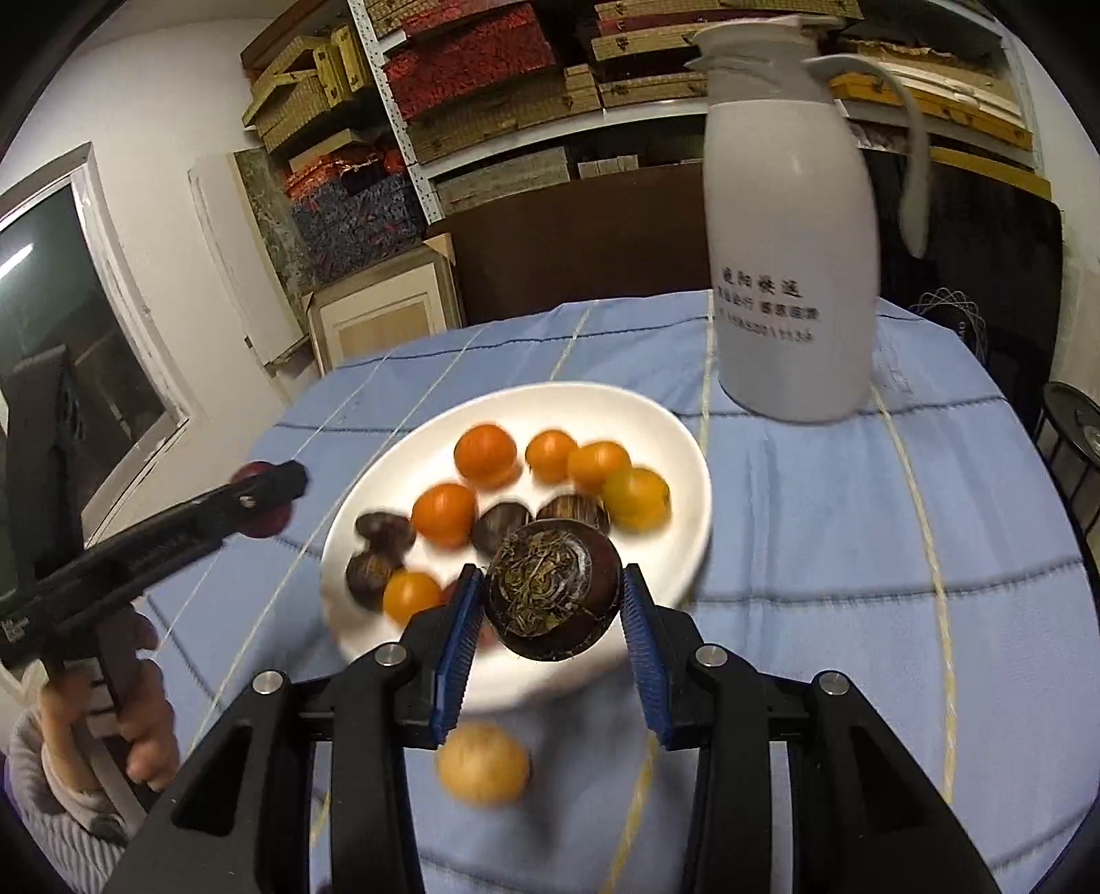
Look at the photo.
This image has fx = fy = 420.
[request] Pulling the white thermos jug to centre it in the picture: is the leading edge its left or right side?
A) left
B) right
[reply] A
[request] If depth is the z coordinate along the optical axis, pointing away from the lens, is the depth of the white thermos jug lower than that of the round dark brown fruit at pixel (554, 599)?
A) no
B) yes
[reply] A
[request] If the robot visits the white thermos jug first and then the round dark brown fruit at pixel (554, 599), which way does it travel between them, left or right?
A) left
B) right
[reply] A
